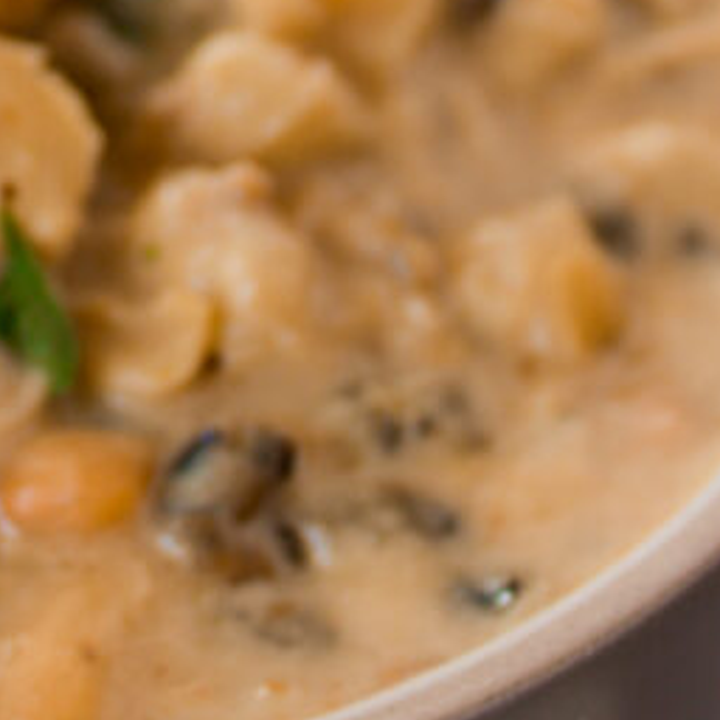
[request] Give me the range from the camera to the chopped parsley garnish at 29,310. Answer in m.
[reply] 0.295 metres.
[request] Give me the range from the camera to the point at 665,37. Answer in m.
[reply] 0.327 metres.
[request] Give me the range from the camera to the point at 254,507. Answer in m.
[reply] 0.286 metres.
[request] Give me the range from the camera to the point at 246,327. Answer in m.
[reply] 0.294 metres.
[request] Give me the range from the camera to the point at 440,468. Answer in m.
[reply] 0.290 metres.
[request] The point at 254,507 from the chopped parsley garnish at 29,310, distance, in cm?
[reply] 1.9 centimetres.
